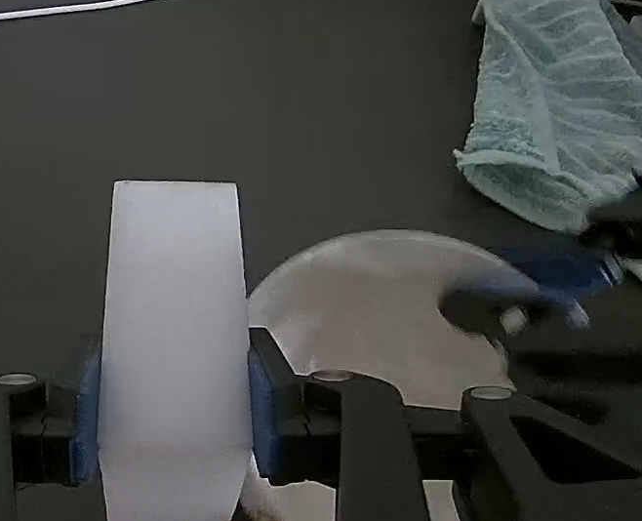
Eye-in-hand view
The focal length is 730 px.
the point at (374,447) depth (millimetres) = 89
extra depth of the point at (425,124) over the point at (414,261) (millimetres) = 132
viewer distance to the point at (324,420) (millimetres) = 110
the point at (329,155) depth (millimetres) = 349
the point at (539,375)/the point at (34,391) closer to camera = point at (34,391)
